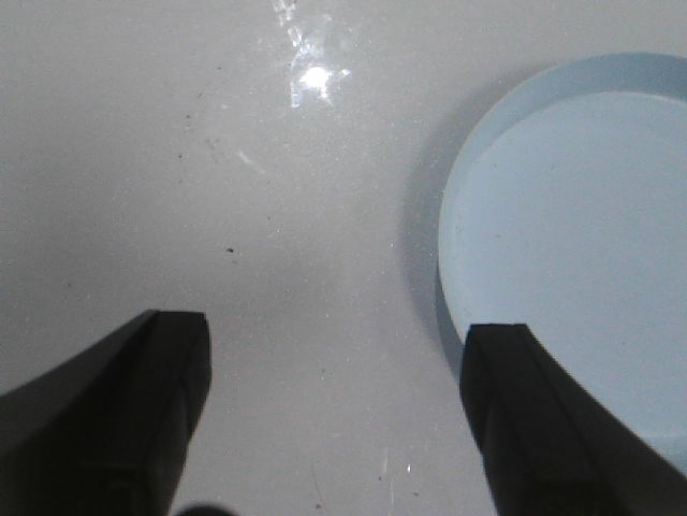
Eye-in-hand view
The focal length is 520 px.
Distance of point (614, 173) relative to the round pale blue plate located at (558, 246)?

The distance of the round pale blue plate located at (558, 246) from point (614, 173) is about 4.5 cm.

What's the depth to the round pale blue plate located at (558, 246)?

From the look of it, the round pale blue plate located at (558, 246) is 23.9 cm from the camera.

Find the real distance, not the image one, between point (394, 26) and point (198, 161).

In the real scene, point (394, 26) and point (198, 161) are separated by 12.0 cm, point to point.

how far apart point (605, 162) and point (603, 314)

The direct distance between point (605, 162) and point (603, 314) works out to 7.1 cm.

Compute the norm of the vector from point (274, 441) to point (603, 331).

Point (274, 441) and point (603, 331) are 14.9 cm apart.

